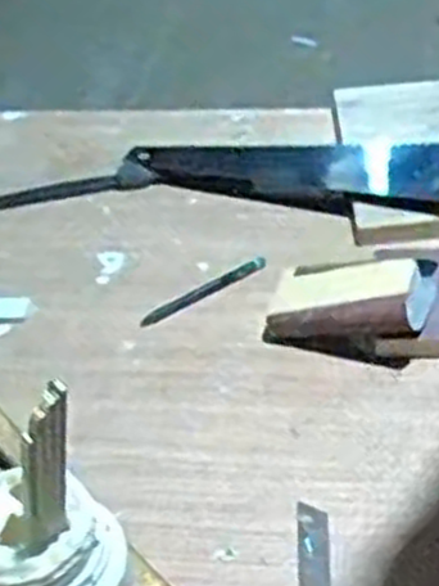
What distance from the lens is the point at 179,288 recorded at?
2.313ft

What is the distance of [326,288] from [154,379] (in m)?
0.130

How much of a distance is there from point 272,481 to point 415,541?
9.4 centimetres

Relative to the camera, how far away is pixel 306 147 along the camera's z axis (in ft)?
2.689

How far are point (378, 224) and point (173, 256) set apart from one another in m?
0.153

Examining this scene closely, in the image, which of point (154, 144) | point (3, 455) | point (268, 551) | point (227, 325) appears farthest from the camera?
point (154, 144)

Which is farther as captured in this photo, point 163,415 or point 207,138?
point 207,138

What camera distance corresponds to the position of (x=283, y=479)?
582 mm

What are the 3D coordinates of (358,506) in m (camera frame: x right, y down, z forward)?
(0.081, 0.125, 0.561)

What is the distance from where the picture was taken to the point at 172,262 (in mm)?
731

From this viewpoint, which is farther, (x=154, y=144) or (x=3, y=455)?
(x=154, y=144)

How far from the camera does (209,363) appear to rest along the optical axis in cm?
65.6

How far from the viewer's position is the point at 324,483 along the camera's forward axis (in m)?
0.577

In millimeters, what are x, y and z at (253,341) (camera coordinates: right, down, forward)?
(23, 33, 666)

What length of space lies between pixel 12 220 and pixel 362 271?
28.8 cm

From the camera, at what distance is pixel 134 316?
689 mm

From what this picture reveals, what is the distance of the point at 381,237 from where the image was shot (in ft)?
2.357

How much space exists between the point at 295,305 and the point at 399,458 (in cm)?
13.1

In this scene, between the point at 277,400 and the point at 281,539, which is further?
the point at 277,400

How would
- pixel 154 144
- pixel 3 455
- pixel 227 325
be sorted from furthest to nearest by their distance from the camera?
pixel 154 144 > pixel 227 325 > pixel 3 455

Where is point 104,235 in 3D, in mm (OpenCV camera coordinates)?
(-87, -43, 761)

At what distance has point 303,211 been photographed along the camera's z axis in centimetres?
74.8

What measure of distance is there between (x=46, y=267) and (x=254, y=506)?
26.6 cm
